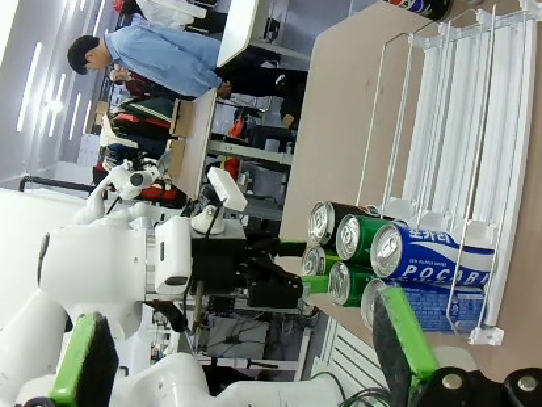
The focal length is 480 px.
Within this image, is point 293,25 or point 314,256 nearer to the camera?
point 314,256

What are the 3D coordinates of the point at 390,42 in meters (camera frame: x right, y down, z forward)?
(0.205, -0.275, 0.774)

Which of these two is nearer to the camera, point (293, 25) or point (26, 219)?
point (26, 219)

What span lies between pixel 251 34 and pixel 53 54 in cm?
315.6

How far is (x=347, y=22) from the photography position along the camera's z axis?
0.97m

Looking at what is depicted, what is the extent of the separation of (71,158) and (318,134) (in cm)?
496.4

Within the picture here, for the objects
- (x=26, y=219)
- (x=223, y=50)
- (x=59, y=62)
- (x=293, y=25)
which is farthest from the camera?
(x=59, y=62)

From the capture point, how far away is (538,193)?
1.466 feet

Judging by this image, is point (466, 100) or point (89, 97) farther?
point (89, 97)

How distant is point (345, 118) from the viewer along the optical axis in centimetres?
89.9

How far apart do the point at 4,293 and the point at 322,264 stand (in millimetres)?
3679

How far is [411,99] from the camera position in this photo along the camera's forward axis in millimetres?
697

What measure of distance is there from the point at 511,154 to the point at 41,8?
4.21m

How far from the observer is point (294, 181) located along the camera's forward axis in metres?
1.10

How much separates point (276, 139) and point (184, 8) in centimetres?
164.6

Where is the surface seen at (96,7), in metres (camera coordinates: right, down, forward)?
(-1.970, -2.177, 4.816)

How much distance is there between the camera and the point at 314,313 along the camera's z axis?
9.504ft

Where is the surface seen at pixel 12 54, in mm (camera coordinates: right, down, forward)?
(-2120, -1189, 3388)

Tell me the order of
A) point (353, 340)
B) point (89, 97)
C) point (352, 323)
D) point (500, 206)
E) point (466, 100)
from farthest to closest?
point (89, 97), point (353, 340), point (352, 323), point (466, 100), point (500, 206)

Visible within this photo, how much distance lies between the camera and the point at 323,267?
1.890 feet

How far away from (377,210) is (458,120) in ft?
0.70

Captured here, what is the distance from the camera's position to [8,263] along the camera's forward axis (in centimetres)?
342.9

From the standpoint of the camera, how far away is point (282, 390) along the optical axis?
0.99 meters
